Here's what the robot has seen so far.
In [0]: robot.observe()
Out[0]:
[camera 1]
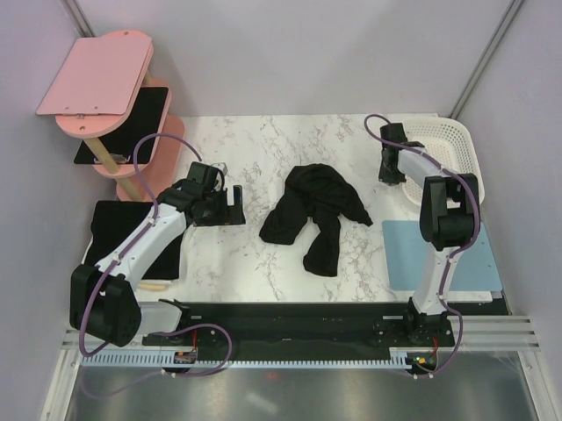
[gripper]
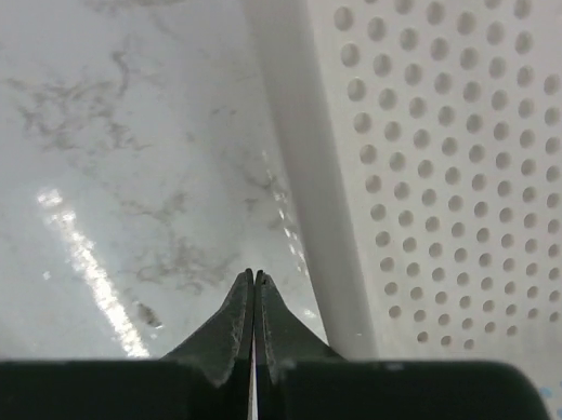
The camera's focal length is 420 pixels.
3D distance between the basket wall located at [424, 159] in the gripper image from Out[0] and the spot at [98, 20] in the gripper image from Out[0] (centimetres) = 12.4
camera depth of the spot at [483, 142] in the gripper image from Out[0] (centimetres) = 16.6
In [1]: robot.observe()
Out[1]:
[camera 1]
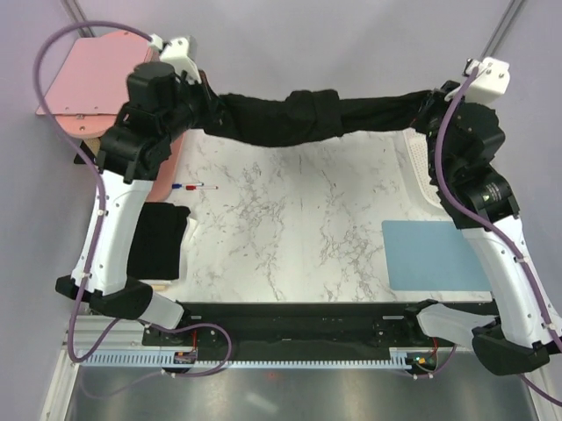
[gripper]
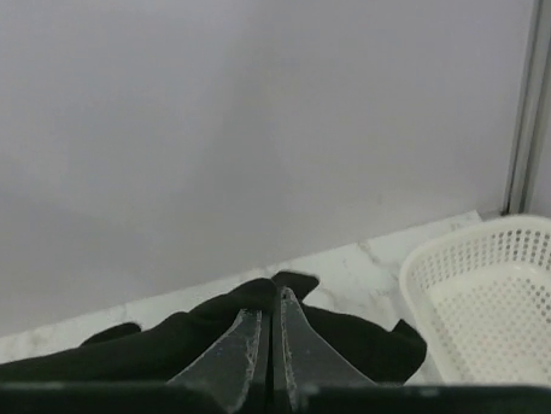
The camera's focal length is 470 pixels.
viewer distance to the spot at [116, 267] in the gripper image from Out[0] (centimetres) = 16.1
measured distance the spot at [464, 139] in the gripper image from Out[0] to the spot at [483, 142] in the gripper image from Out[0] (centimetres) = 0.8
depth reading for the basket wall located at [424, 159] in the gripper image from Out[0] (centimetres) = 16.4
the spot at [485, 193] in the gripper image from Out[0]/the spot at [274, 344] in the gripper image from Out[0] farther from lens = spot at [485, 193] in the gripper image from Out[0]
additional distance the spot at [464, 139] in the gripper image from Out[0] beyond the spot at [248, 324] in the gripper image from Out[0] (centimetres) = 6.8
